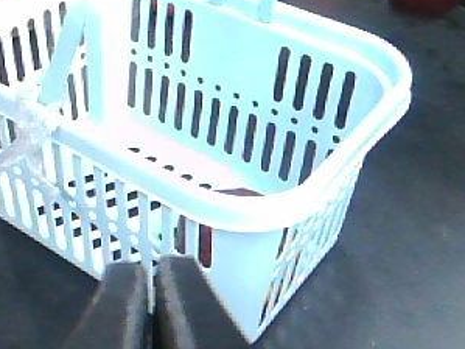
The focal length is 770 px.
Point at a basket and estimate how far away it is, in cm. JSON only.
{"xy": [160, 111], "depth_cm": 64.6}
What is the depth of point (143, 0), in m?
0.591
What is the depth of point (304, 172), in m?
0.577
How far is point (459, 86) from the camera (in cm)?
72.4
